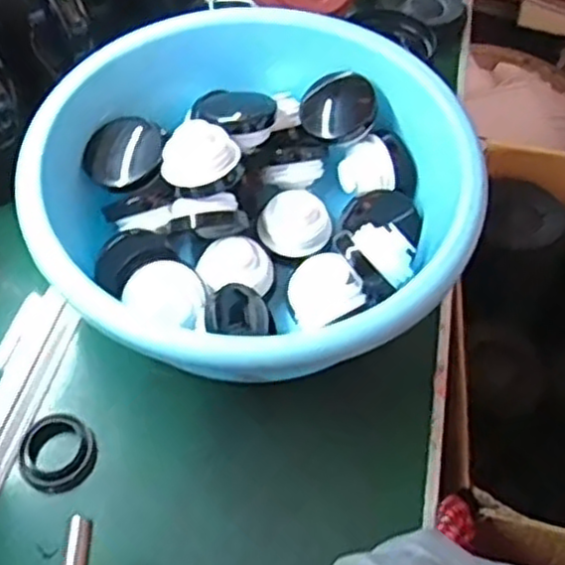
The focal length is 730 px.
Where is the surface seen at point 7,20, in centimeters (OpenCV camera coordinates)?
(-28.4, -27.0, 71.2)

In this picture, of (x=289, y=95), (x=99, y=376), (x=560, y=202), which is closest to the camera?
(x=99, y=376)

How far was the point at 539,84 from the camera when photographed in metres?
1.469

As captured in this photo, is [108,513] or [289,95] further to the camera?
[289,95]

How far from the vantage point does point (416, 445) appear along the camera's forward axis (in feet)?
2.117

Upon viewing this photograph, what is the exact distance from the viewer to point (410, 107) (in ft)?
2.208

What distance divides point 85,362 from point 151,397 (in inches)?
2.50

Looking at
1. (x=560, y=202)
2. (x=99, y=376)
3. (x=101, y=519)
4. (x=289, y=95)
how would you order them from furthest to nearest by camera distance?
(x=560, y=202), (x=289, y=95), (x=99, y=376), (x=101, y=519)

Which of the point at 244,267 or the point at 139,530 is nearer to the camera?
the point at 139,530

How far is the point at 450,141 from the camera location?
2.062ft

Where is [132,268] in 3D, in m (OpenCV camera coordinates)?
(-0.135, -0.014, 0.653)

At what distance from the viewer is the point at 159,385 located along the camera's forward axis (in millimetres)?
643

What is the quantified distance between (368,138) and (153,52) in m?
0.222

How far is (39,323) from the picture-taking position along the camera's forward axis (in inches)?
28.90

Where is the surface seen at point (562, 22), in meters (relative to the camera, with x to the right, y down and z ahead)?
(0.582, -0.542, 1.476)

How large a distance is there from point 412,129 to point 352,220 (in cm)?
10.7

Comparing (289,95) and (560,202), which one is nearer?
(289,95)

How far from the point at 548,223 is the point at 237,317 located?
39.6 cm

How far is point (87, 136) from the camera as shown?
2.132ft

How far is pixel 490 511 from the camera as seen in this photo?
0.616m

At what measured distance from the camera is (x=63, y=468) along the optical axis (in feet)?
1.905

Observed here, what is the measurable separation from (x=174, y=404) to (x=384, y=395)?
0.183 metres

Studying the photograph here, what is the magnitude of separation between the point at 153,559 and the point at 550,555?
0.304 m
